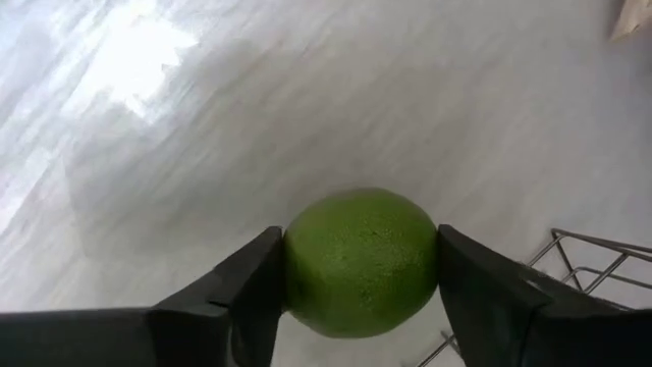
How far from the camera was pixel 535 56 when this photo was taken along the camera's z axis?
0.459 feet

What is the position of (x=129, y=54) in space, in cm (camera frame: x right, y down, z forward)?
(-5.8, -3.8, 9.5)

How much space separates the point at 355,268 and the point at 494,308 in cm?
3.4

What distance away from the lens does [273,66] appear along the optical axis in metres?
0.108

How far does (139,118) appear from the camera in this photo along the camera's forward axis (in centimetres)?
10.0

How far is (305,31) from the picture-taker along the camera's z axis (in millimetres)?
108

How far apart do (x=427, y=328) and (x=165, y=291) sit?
12.1 cm

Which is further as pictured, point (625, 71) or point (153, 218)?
point (625, 71)

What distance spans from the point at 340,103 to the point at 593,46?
12.4 centimetres

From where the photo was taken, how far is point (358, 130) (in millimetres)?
124

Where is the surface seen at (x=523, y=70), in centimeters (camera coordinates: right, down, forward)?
(8.3, -5.0, 14.0)

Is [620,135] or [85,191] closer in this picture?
[85,191]

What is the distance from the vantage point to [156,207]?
10.9 centimetres

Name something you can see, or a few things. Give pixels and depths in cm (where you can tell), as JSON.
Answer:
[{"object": "pale glossy worktop", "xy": [204, 123], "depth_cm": 10.6}, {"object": "silver wire basket", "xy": [597, 267]}, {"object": "round green pebbled fruit", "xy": [362, 262], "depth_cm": 8.8}]

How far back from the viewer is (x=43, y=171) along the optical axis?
3.79 inches

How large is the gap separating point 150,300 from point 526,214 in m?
0.170

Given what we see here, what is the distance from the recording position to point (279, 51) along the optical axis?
4.24 inches

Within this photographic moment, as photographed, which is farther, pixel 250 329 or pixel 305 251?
pixel 305 251
